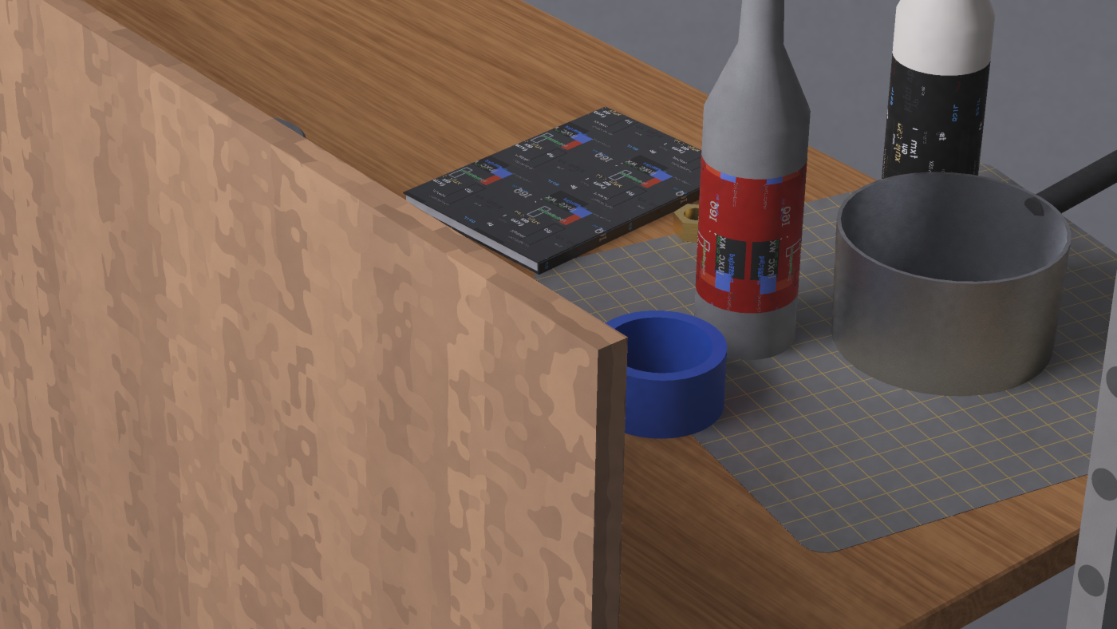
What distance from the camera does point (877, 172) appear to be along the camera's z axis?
351.2 centimetres

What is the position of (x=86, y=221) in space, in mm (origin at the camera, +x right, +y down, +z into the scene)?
(-317, -62, 1718)

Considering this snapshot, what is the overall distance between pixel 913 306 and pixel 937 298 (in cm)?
1.9

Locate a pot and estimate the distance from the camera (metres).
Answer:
[954, 245], 1.965 metres

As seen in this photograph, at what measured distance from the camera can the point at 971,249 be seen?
1.963 metres

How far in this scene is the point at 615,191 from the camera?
6.846 feet

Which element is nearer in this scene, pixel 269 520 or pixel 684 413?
pixel 269 520

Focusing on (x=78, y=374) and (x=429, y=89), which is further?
(x=429, y=89)

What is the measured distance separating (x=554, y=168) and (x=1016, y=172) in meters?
1.537

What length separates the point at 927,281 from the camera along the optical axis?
5.903 ft

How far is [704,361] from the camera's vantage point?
5.871 ft

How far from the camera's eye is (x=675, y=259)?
2.013 metres

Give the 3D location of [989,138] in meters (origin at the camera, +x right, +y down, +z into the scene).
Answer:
(0.608, -0.248, 3.607)

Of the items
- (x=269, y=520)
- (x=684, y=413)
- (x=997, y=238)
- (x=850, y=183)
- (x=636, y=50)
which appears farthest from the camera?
(x=636, y=50)

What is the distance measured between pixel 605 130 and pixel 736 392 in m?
0.408

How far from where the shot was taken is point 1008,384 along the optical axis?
1.851 metres

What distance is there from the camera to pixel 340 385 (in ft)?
4.977

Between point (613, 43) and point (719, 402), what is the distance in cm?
211.2
